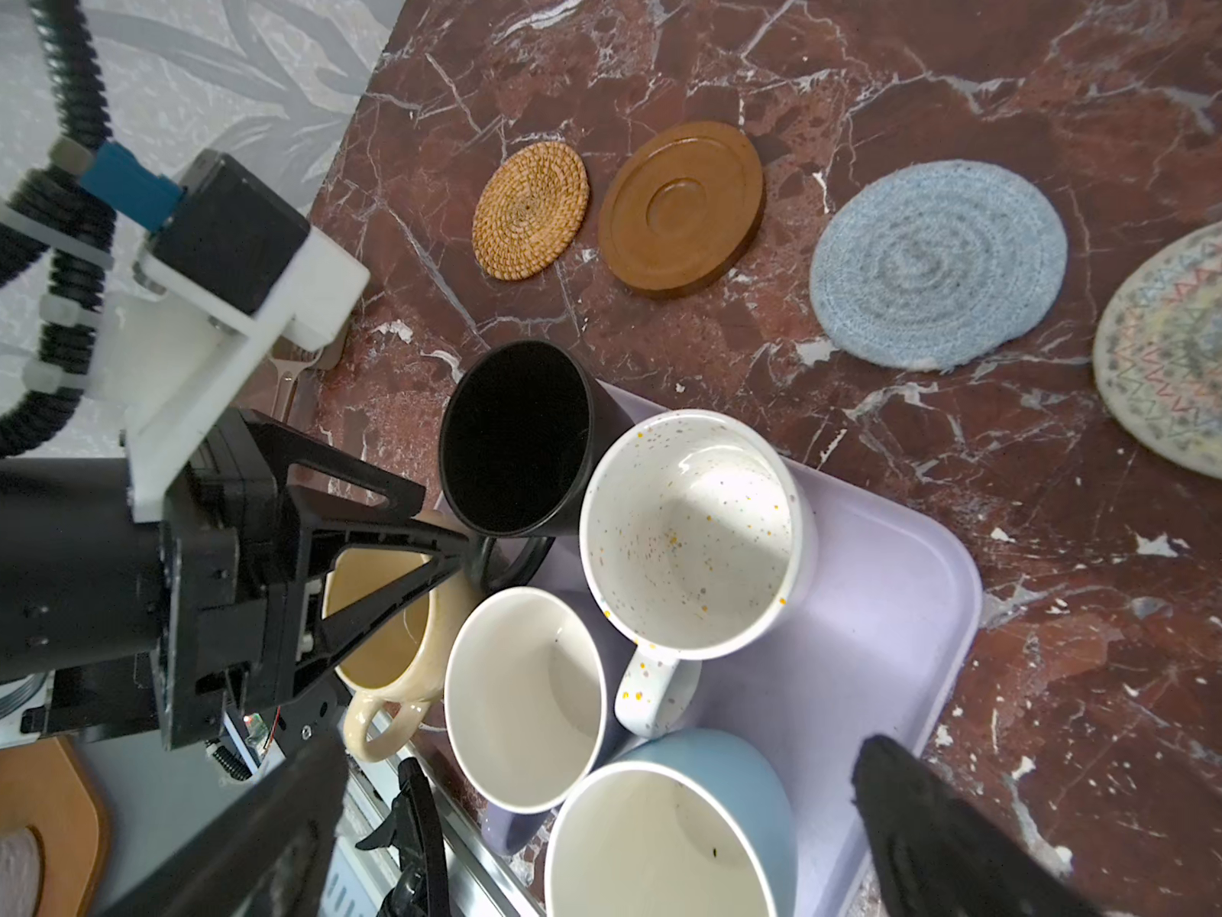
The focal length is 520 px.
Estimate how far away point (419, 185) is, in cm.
47.9
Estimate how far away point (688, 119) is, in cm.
35.3
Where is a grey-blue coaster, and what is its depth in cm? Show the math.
Location: (940, 253)
Endpoints: (891, 174), (981, 354)
Apparent size = √((981 − 891)² + (354 − 174)²) = 201 px
True size ≈ 10.4 cm
Distance from the camera = focal length × true size ÷ apparent size = 520 × 10.4 ÷ 201 = 26.9 cm
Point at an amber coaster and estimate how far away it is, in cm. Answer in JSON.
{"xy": [685, 199], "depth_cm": 33.4}
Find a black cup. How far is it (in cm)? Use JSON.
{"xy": [532, 418], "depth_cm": 28.7}
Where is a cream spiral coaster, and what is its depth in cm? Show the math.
Location: (532, 202)
Endpoints: (479, 261), (580, 159)
Apparent size = √((580 − 479)² + (261 − 159)²) = 144 px
True size ≈ 10.6 cm
Distance from the camera = focal length × true size ÷ apparent size = 520 × 10.6 ÷ 144 = 38.3 cm
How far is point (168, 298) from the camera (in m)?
0.130
